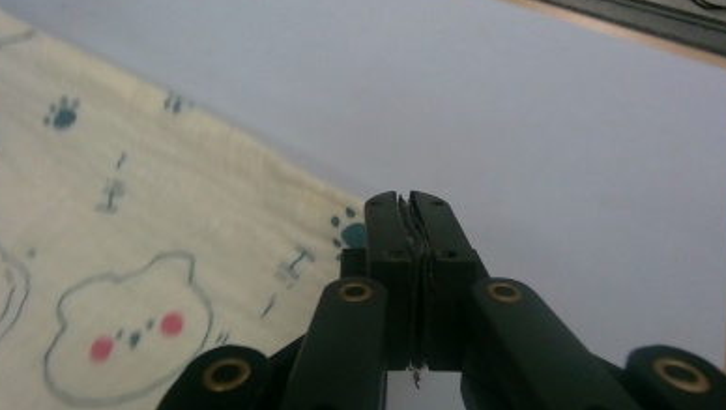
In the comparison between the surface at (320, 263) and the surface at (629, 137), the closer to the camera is the surface at (320, 263).
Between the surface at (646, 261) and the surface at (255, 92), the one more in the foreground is the surface at (646, 261).
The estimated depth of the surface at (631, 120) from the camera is 18.7 centimetres.
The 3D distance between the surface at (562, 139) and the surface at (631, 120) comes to 3.7 centimetres.
